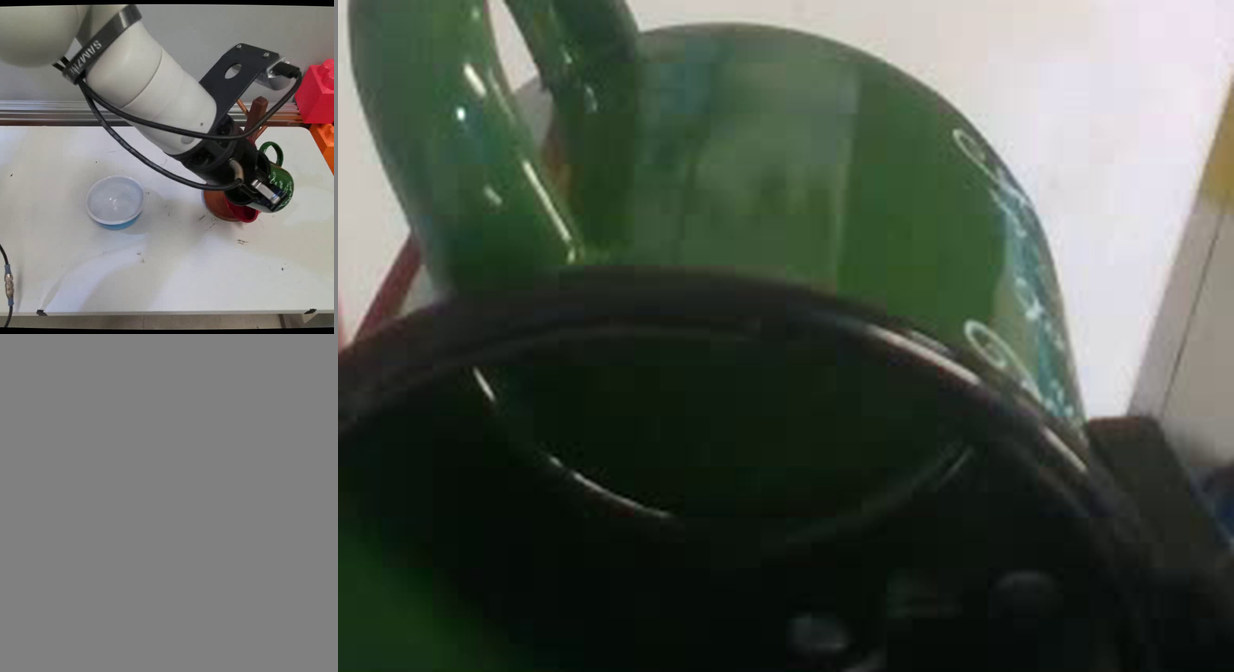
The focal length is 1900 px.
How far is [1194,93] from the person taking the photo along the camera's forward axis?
56.4 centimetres

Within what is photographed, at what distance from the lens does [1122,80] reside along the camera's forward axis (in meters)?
0.558

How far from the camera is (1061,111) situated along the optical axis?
548 mm

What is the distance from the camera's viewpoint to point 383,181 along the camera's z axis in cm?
48.8
